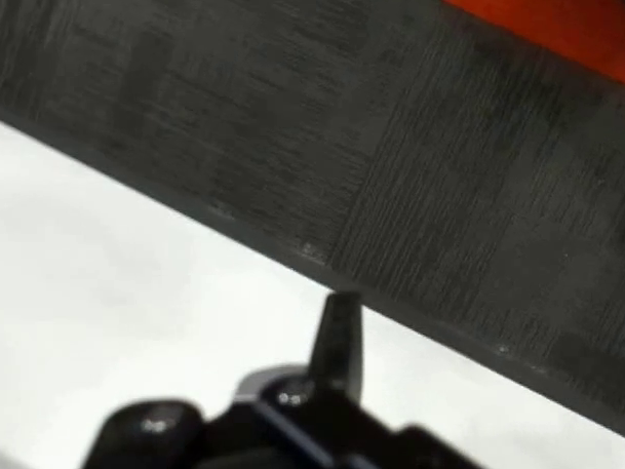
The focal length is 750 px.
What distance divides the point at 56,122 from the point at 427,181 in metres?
0.703

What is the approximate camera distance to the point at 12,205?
3.531 ft

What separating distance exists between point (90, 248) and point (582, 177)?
752mm

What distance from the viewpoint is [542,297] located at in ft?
4.027

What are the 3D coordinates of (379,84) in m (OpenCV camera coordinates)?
(0.114, -0.254, 1.275)

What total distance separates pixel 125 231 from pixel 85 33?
0.472 meters

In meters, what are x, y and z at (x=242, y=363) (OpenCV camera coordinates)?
(-0.079, 0.152, 0.903)

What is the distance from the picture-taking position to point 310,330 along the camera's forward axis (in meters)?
1.079

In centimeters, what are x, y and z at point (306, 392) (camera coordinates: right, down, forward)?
(-0.1, 2.4, 11.6)

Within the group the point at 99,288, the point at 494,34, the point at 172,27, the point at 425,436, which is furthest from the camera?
the point at 172,27

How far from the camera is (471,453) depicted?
90.8 cm

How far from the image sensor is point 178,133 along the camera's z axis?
1400 mm

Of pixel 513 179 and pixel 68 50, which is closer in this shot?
pixel 513 179

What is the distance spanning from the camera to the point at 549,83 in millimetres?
1189

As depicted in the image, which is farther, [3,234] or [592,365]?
[592,365]

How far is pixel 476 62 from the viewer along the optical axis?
4.006 feet

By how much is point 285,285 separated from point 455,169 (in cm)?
34.1

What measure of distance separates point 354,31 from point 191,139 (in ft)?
1.155

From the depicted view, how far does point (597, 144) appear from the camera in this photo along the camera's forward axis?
46.28 inches

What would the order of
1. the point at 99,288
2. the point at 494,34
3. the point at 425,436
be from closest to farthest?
the point at 425,436 → the point at 99,288 → the point at 494,34

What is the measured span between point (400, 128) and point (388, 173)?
0.261 ft

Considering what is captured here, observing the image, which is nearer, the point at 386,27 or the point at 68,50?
the point at 386,27

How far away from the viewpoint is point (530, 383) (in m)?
1.254
